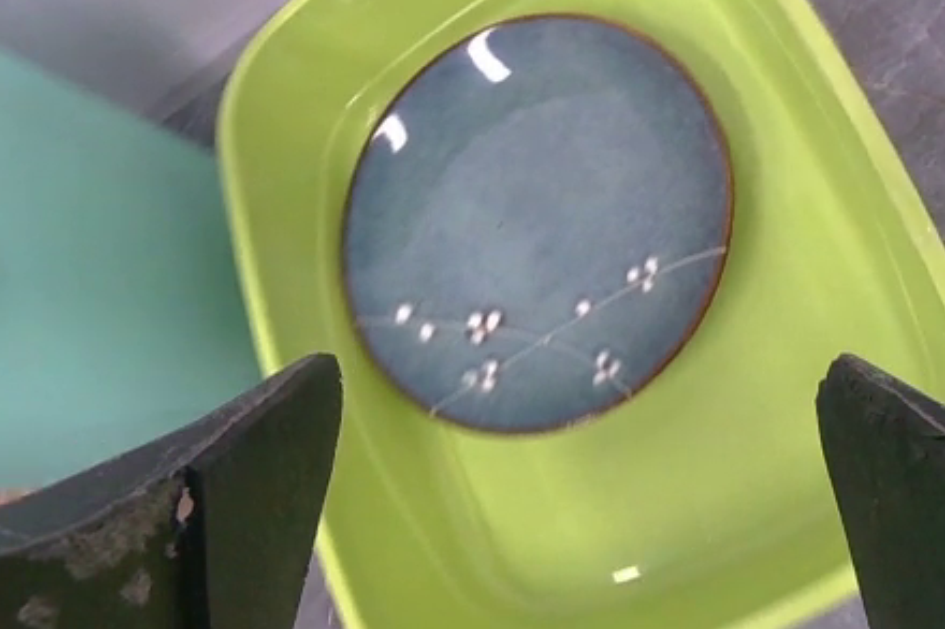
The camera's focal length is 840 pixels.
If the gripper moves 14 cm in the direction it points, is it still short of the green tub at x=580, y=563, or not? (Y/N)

N

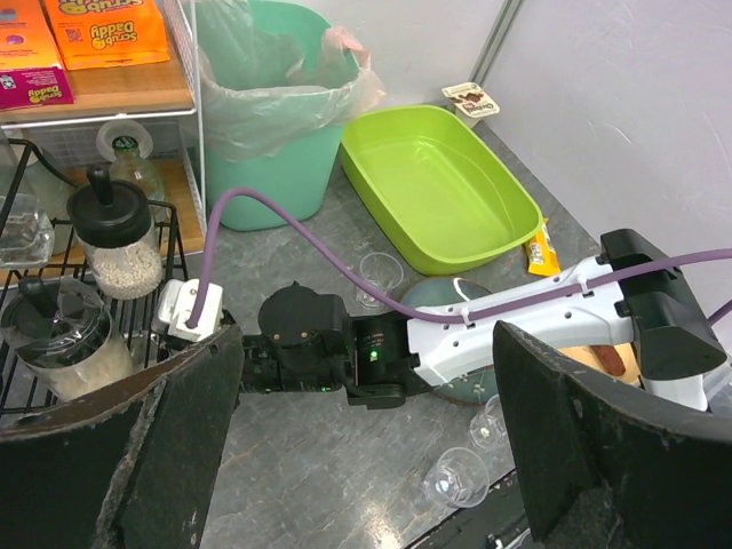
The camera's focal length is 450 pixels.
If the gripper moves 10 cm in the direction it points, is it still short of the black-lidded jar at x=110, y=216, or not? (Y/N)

Y

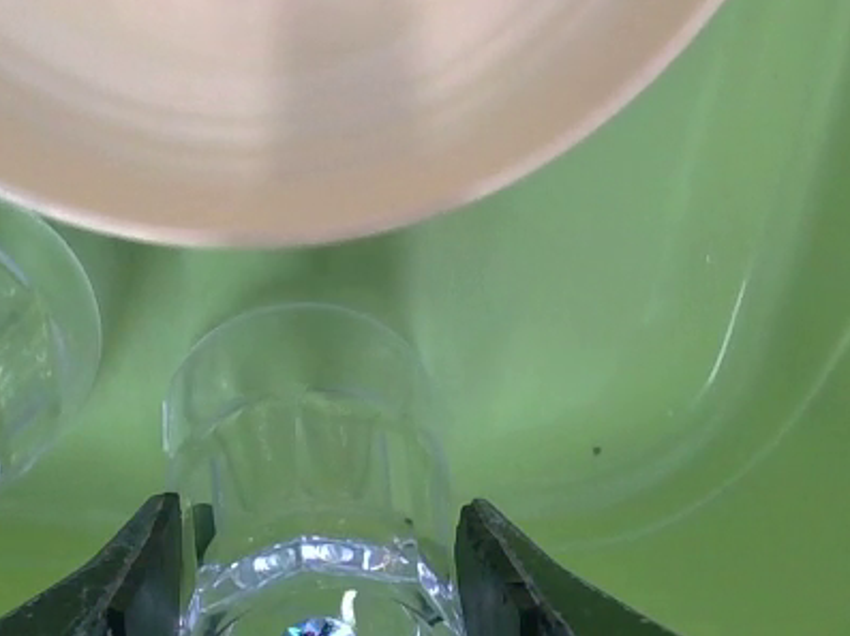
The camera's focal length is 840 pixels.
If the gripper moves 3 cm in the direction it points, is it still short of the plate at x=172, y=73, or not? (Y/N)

Y

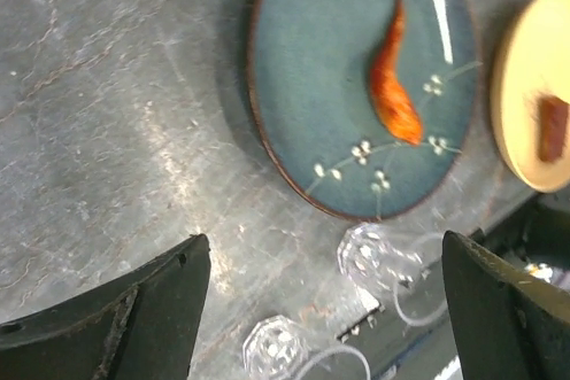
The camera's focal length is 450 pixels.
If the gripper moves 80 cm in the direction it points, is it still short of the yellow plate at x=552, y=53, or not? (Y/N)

N

